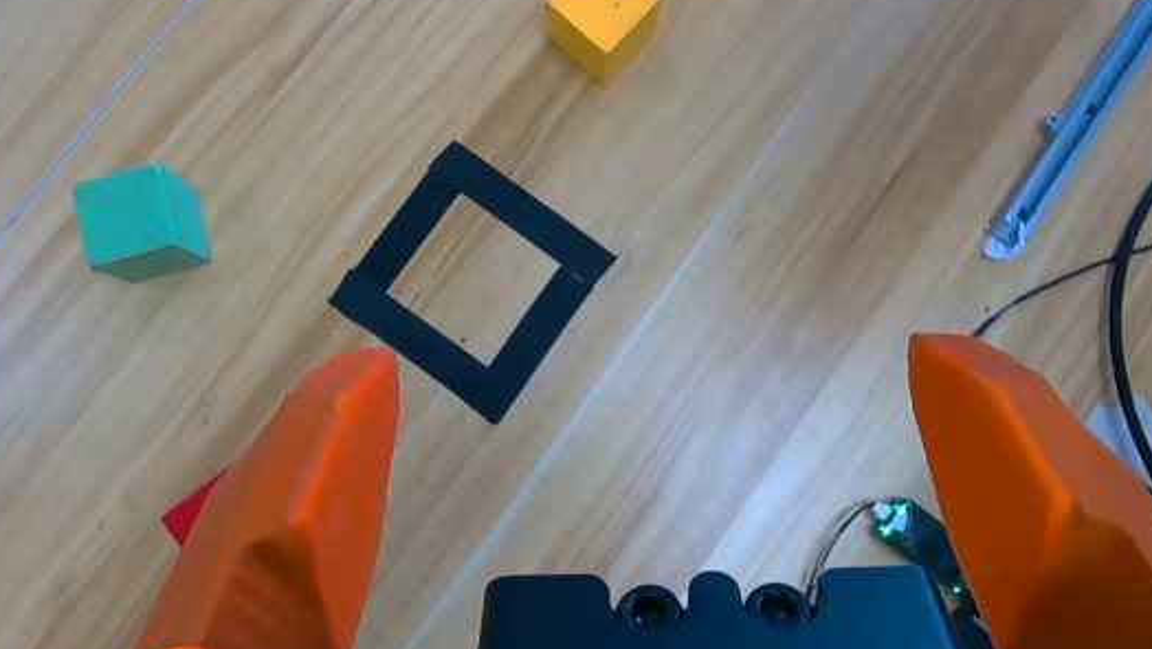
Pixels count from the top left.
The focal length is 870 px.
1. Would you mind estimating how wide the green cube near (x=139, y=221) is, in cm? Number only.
5.4
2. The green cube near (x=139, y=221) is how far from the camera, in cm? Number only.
38.7
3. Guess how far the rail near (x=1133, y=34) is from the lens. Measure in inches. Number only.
17.5
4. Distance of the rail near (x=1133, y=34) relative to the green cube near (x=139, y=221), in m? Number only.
0.498
